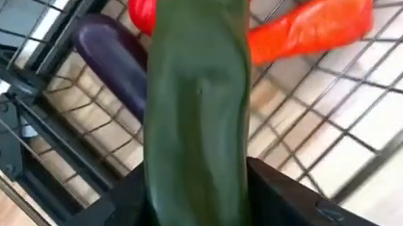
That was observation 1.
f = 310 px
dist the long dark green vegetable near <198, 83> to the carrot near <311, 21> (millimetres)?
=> 150
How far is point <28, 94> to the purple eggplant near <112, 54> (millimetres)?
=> 95
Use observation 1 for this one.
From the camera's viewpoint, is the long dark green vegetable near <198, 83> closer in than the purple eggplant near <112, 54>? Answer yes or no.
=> Yes
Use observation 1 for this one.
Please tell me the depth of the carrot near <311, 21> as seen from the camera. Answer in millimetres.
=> 207
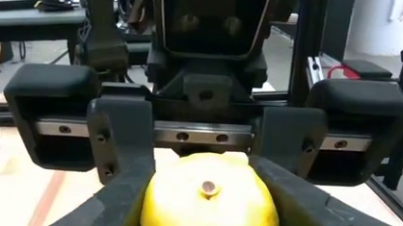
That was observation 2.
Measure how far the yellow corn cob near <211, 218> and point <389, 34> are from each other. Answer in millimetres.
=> 4339
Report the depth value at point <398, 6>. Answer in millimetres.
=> 3611
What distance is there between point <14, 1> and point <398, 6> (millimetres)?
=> 3910
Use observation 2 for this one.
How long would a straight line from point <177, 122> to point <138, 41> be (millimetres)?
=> 745
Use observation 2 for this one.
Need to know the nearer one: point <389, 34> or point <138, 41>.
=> point <138, 41>
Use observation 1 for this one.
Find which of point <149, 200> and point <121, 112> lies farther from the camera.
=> point <121, 112>
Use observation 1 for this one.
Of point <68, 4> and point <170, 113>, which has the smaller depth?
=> point <170, 113>
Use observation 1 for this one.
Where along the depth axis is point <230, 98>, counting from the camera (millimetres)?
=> 84
